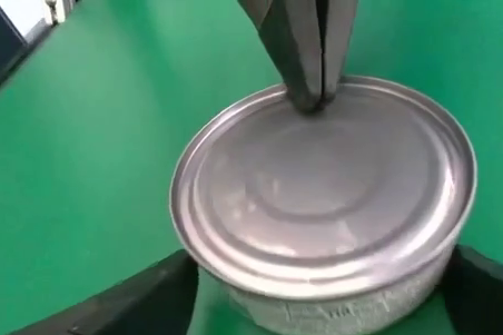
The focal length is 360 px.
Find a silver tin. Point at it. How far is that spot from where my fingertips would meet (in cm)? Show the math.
Where the fingertips would meet: at (322, 263), depth ≈ 10.9 cm
Silver tin: at (323, 196), depth ≈ 9.6 cm
Forward = object depth - fingertip depth = 9.6 - 10.9 = -1.3 cm
Right of the fingertips ≈ -0.1 cm
Down from the fingertips ≈ -2.0 cm
Straight-line distance = √(forward² + right² + down²) = √((-1.3)² + (-0.1)² + (-2.0)²) = 2.4 cm
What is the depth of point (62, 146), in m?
0.18
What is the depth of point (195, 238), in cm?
9.4
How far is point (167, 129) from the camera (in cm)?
17.8
